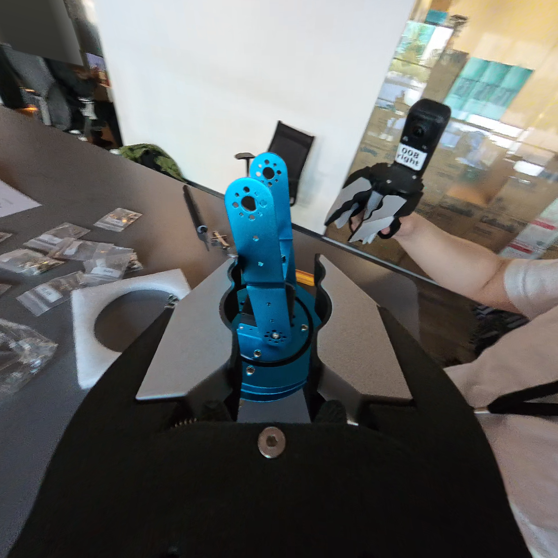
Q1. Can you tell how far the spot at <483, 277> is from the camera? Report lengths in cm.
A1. 39.0

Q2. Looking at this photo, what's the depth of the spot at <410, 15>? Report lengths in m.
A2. 1.545

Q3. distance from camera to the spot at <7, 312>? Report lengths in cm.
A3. 24.0

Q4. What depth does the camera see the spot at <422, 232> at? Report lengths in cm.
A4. 38.4

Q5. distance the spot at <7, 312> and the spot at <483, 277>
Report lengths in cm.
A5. 63.8

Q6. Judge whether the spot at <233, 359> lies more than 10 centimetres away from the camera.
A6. No

